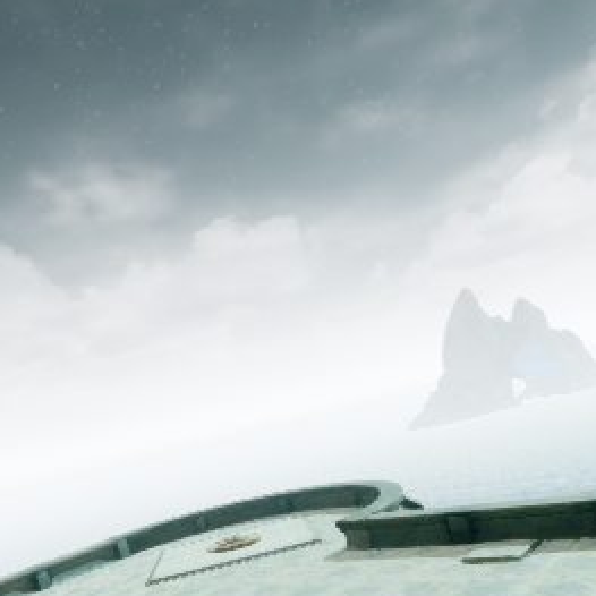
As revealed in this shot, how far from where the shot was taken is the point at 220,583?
19069 millimetres

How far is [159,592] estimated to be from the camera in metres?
19.6

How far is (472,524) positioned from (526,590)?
4.45m

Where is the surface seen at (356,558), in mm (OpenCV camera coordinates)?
(1589, 7198, 18571)

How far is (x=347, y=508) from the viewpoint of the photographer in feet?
88.8

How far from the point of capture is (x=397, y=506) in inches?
859

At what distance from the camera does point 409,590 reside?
48.1 ft

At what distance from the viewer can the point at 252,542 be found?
77.2 ft

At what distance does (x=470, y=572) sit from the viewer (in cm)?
1507

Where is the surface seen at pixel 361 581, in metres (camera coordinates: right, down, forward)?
(1.51, 6.84, 16.19)

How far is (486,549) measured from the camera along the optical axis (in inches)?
637

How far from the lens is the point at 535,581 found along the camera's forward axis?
44.4ft

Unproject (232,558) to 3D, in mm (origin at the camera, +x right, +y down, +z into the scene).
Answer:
(-2097, 8516, 21796)
